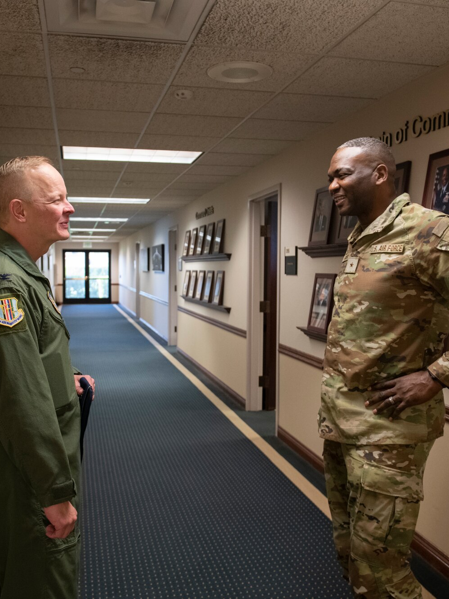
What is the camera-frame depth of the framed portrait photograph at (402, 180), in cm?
287.7
